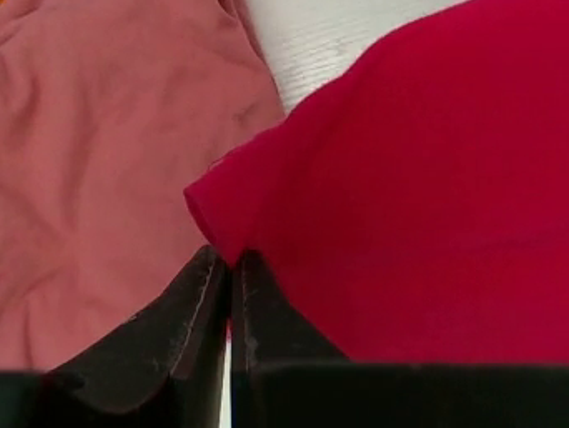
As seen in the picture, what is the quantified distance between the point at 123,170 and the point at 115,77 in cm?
4.6

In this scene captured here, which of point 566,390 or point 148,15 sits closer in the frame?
point 566,390

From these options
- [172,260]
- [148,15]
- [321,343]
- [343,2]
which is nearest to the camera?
[321,343]

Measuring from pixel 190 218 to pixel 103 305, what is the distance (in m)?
0.07

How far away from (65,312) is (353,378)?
1.087 feet

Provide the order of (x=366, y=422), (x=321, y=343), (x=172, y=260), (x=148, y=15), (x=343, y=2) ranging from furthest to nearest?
(x=343, y=2)
(x=172, y=260)
(x=148, y=15)
(x=321, y=343)
(x=366, y=422)

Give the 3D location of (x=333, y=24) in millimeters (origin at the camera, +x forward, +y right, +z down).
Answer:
(354, 27, -104)

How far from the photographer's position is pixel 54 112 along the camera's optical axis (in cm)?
31.6

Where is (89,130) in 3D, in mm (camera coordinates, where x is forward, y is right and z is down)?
(319, -97, -41)

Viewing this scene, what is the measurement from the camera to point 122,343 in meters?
0.09

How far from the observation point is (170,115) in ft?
1.03

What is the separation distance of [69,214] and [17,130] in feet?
0.17

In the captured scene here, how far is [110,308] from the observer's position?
33.3cm

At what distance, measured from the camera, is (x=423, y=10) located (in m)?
0.35

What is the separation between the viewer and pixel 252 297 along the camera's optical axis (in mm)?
108

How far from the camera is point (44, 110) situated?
1.042 feet

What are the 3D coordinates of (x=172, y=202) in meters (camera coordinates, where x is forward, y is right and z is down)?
(0.320, -0.056, -0.006)

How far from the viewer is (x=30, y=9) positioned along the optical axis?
31.6cm

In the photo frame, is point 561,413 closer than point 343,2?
Yes

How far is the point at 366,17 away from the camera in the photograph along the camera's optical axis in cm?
35.2

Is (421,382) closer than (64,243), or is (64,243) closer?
(421,382)

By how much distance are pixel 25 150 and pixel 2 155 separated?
0.039ft
